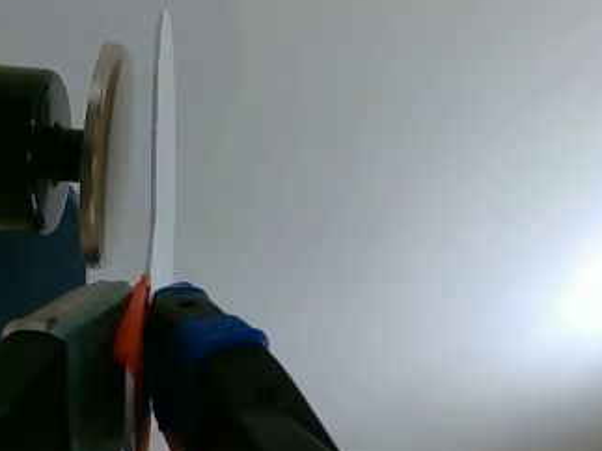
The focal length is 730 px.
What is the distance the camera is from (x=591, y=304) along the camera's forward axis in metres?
1.97

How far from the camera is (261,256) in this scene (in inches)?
70.91

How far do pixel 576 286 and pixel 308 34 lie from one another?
3.409 ft

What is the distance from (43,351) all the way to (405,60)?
4.204 feet

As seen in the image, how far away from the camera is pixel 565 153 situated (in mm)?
1527

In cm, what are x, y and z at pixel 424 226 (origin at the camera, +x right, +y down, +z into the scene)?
(27.5, 0.6, 170.9)

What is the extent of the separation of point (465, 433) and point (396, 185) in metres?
1.41

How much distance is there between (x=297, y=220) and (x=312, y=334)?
1.734 ft

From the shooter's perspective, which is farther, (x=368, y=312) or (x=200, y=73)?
(x=368, y=312)

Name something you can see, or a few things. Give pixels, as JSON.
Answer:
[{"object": "metal plate", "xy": [99, 151]}]

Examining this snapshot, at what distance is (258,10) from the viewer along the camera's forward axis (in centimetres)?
122.0

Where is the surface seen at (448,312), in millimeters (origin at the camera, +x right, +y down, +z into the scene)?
(390, 236, 2003)

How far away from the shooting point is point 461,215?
5.507 feet

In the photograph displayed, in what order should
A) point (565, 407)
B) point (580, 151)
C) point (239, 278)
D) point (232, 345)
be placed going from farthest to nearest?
point (565, 407), point (239, 278), point (580, 151), point (232, 345)

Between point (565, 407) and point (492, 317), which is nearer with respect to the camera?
point (492, 317)

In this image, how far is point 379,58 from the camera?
131.9cm

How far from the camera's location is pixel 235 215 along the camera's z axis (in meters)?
1.67

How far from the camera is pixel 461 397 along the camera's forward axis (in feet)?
7.96
